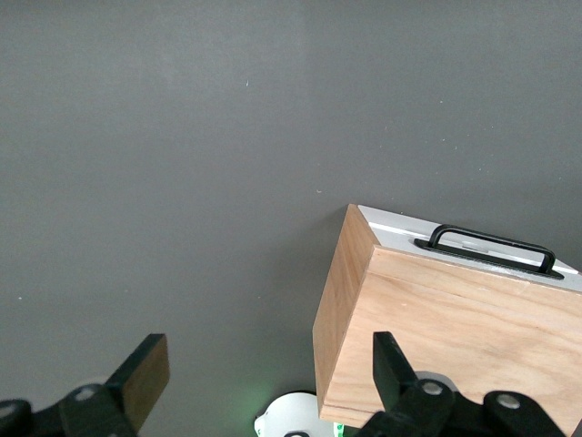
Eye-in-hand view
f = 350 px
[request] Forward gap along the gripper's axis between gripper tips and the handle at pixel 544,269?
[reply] 0.291 m
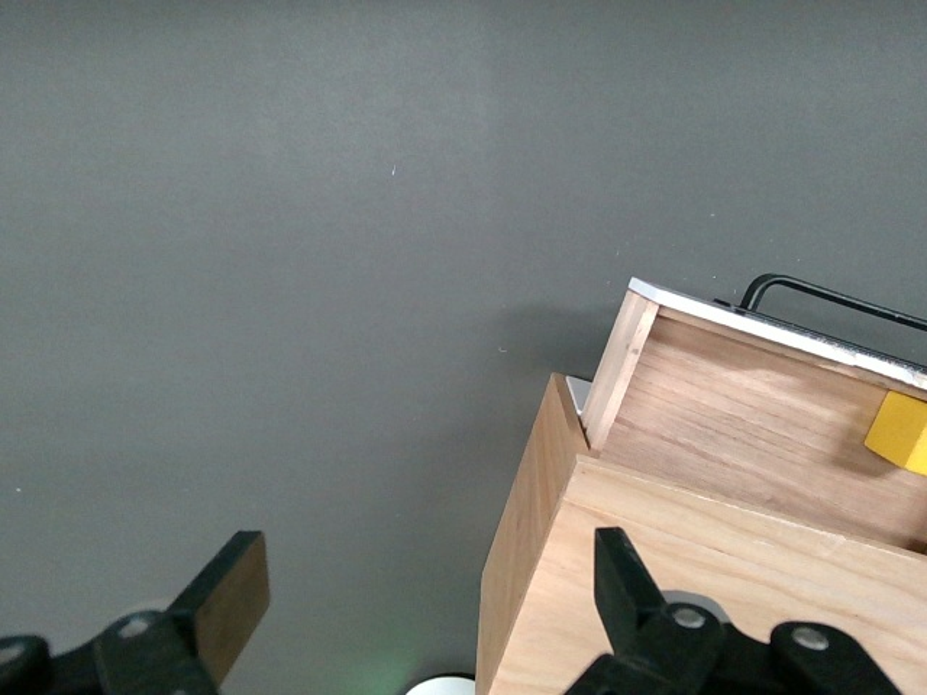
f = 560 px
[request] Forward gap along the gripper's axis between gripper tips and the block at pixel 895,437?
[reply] 0.251 m
